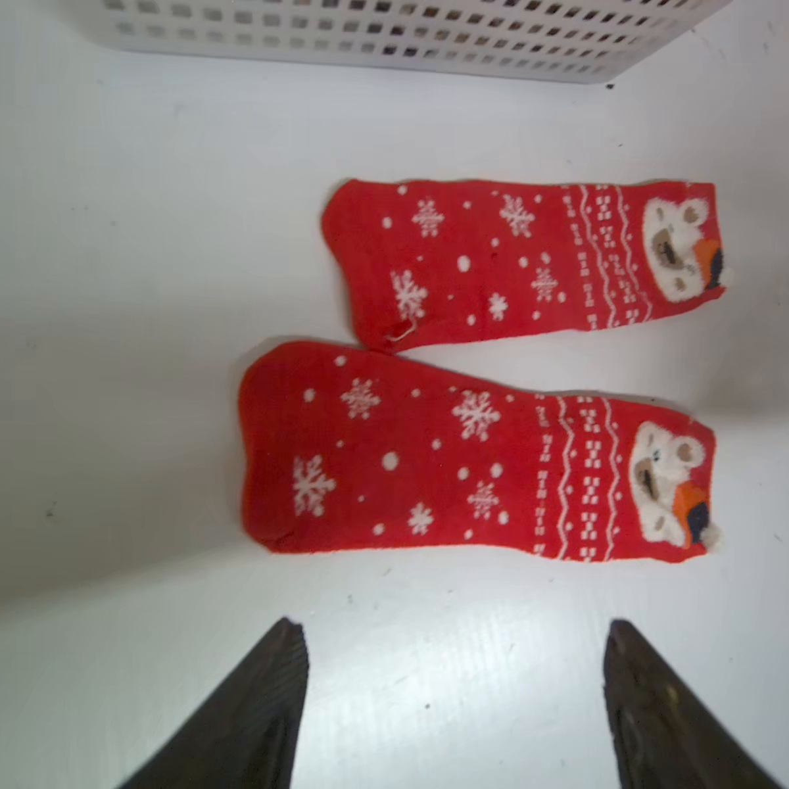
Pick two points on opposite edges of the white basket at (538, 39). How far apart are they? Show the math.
Real span ≈ 26.5 cm
Edges: (106, 41), (669, 41)
Span in pixels = 669 - 106 = 563 px
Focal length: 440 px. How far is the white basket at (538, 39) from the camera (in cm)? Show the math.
Depth = focal length * real span / span in pixels = 440 * 26.5 / 563 = 20.7 cm
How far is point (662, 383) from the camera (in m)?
0.264
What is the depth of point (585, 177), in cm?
26.5
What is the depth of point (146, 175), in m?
0.177
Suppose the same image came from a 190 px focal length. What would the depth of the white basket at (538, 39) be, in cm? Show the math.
Depth = focal length * real span / span in pixels = 190 * 26.5 / 563 = 8.9 cm
